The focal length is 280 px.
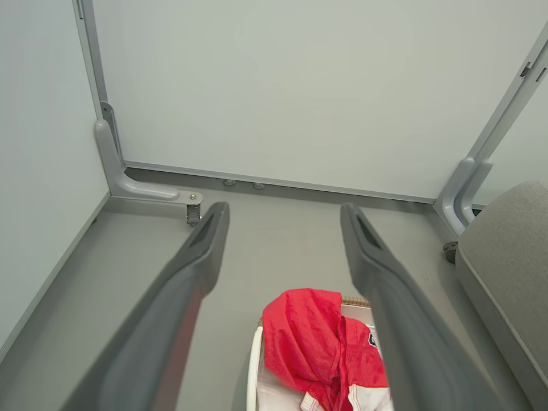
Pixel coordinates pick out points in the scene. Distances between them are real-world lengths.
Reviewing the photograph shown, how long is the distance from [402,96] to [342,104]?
0.146 m

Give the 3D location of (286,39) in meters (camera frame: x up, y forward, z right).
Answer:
(0.352, 0.569, 0.026)

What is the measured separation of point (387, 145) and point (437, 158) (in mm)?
163

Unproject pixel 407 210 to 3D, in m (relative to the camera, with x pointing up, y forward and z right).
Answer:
(-0.016, 0.924, 0.450)

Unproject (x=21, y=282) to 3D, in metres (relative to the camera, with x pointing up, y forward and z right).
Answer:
(-0.115, 0.403, -0.376)

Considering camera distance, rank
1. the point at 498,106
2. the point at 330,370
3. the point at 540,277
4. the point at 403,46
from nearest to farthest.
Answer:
the point at 330,370
the point at 540,277
the point at 403,46
the point at 498,106

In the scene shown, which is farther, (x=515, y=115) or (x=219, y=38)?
(x=515, y=115)

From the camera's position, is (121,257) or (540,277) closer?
(540,277)

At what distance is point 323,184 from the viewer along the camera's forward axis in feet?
2.680

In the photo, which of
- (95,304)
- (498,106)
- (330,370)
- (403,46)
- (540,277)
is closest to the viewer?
(330,370)

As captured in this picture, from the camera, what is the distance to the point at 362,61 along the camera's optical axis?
60.3cm

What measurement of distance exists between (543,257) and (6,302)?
845mm

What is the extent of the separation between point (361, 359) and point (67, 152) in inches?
22.64

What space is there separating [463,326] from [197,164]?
2.499 feet

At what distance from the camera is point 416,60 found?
60.6cm

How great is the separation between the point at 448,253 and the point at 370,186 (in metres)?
0.279

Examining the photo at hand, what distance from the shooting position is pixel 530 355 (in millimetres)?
460

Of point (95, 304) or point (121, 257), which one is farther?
point (121, 257)

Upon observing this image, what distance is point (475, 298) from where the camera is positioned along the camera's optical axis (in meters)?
0.601

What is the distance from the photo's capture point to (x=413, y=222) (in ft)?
2.878

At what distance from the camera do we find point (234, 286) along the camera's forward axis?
0.611 meters

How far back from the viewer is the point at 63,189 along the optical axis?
47.2 centimetres

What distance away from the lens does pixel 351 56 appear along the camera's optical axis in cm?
59.6
